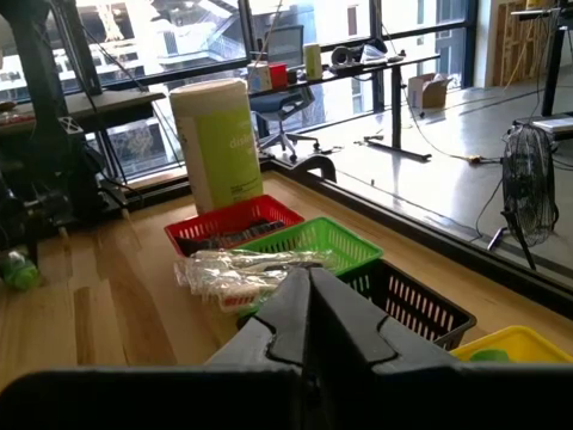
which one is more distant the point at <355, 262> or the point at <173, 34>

the point at <173, 34>

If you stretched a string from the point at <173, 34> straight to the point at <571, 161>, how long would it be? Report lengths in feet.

about 10.3 ft

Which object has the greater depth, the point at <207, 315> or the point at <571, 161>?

the point at <571, 161>

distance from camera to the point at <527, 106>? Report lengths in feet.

about 13.5 ft

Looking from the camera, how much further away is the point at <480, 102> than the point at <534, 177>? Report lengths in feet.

about 9.3 ft

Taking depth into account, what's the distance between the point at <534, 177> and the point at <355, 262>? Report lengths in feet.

about 5.3 ft

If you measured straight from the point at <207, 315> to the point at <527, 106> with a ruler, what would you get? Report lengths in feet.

about 15.5 ft

